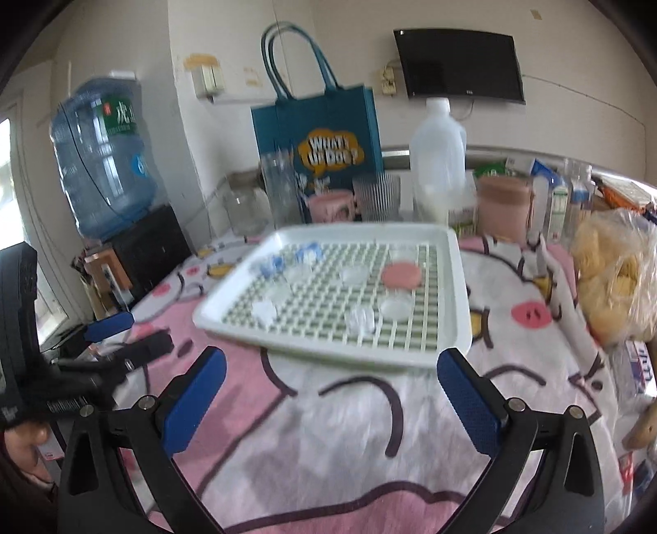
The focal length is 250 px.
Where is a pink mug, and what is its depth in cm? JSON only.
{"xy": [334, 206], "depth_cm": 44.1}
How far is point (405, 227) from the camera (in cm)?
37.8
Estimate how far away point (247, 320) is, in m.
0.30
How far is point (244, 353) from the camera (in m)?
0.27
